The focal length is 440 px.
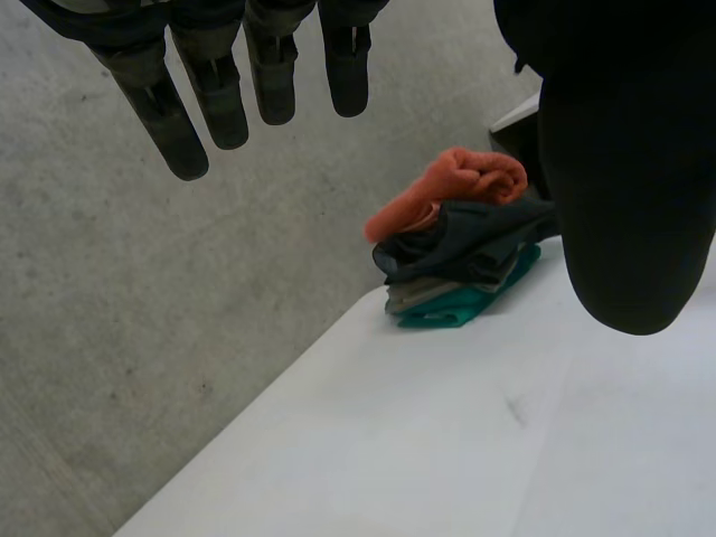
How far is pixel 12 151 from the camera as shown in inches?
23.77

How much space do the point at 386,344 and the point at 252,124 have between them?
1.770 ft

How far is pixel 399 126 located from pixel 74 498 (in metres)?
1.116

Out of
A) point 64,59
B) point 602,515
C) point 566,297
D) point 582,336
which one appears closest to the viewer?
point 602,515

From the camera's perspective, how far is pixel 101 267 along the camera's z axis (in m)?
0.650

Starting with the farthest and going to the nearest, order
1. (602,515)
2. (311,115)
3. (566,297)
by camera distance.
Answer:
(311,115) → (566,297) → (602,515)

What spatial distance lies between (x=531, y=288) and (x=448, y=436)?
0.276m

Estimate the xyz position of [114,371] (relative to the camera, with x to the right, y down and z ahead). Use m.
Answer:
(-0.355, 0.145, 0.633)

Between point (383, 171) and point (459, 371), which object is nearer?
point (459, 371)

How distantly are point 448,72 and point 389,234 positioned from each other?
45.50 inches

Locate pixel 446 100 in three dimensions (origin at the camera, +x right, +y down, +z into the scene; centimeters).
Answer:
(30.2, -59.2, 150.3)

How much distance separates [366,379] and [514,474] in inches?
11.47

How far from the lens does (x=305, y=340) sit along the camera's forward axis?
880 mm

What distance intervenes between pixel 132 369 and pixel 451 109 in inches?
50.83

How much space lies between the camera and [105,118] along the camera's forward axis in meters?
0.701

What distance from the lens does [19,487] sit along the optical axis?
1.756ft

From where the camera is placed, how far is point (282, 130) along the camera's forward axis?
95.7 cm

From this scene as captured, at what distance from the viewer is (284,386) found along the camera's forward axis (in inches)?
29.60

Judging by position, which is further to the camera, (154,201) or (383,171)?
(383,171)

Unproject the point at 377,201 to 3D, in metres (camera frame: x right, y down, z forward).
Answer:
(0.047, -0.181, 1.129)

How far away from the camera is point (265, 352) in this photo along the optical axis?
0.811m

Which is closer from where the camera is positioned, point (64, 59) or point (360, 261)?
point (64, 59)

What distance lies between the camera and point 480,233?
21.56 inches
